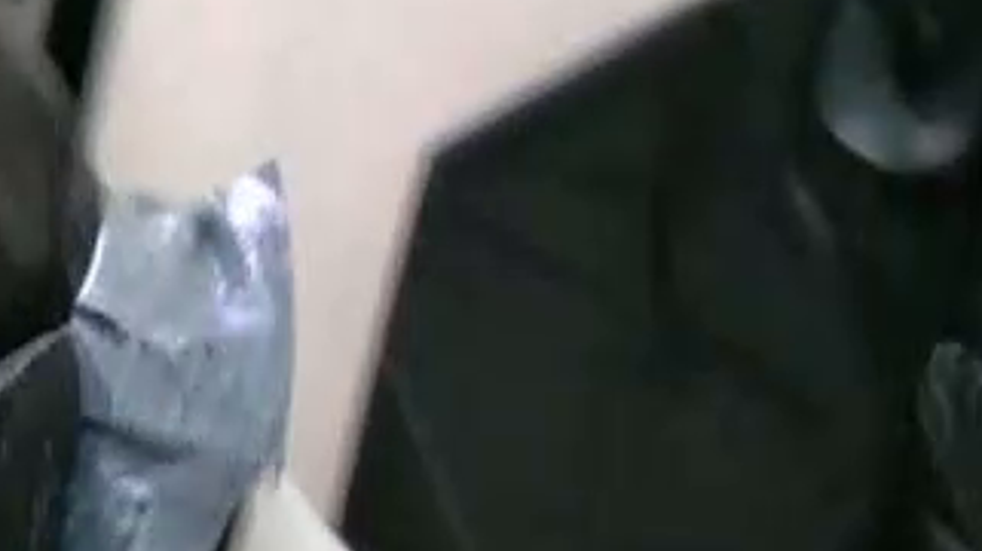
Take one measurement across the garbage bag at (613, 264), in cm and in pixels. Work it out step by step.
True size ~ 19.1 cm
Edge pixels: (418, 231), (949, 321)
Apparent size = sqrt((949 - 418)**2 + (321 - 231)**2) = 539 px
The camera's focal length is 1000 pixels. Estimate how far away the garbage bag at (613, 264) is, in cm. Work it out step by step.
Distance from the camera = focal length * true size / apparent size = 1000 * 19.1 / 539 = 35.4 cm
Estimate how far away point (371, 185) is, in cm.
52.4
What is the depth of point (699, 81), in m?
0.349
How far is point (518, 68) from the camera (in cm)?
45.5
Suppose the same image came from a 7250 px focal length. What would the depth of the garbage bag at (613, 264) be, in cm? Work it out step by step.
Distance from the camera = focal length * true size / apparent size = 7250 * 19.1 / 539 = 256.9 cm
